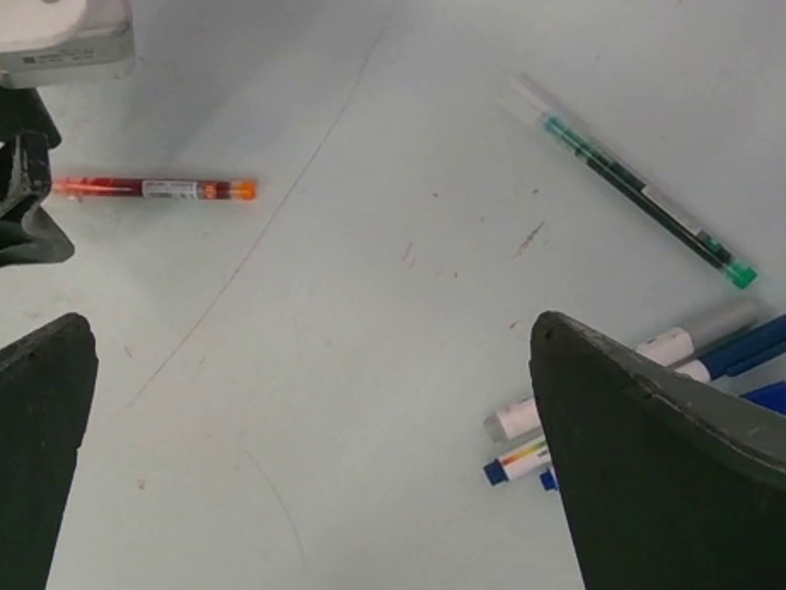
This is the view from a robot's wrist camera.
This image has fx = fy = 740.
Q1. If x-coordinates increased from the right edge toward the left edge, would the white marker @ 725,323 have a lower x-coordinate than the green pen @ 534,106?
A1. yes

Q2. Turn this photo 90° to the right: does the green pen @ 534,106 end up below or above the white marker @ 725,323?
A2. above

